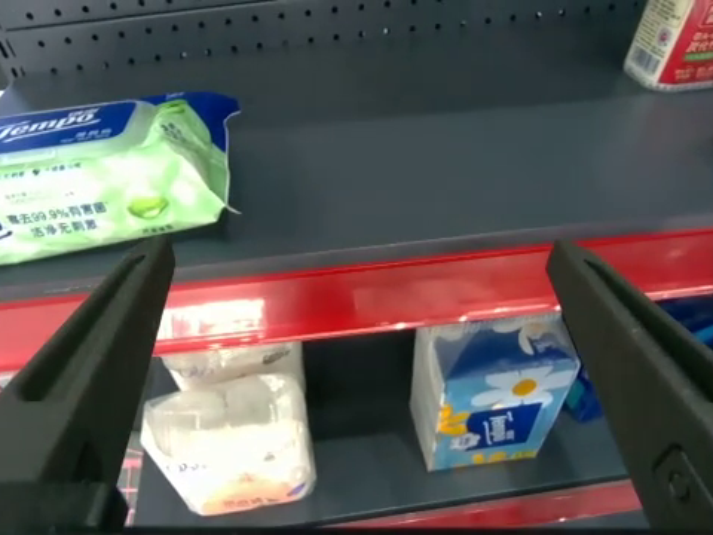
Query: Work out how far the blue carton near column 495, row 390 is from the camera's viewpoint. No need to be exact. Reply in plain English.
Result: I'd estimate 495 millimetres.
Query: Camera distance of the red strip near column 345, row 305? No need to be exact. Reply in plain English.
Result: 274 millimetres from the camera.
Query: Camera-to-point at column 309, row 324 range? No need to be exact. Reply in plain English.
Result: The depth is 276 millimetres.
Query: Straight-line distance, the red strip near column 345, row 305 to the blue carton near column 495, row 390? No need to be exact. Reply in plain English.
Result: Somewhere around 283 millimetres.
